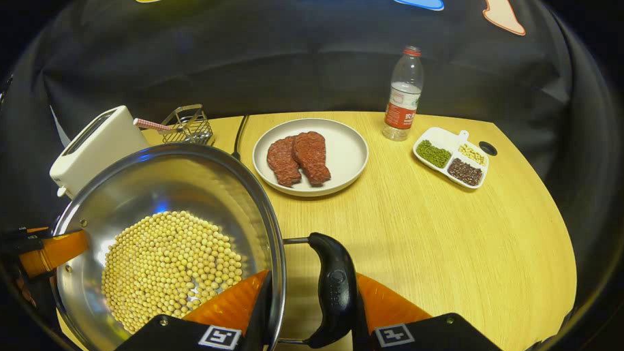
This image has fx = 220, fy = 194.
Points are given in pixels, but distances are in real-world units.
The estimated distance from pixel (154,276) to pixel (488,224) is 477 mm.
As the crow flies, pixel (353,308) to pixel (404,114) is 410 mm.
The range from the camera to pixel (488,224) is 277 mm.
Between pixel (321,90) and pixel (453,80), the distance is 365 mm.
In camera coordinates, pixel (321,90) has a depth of 511 mm.
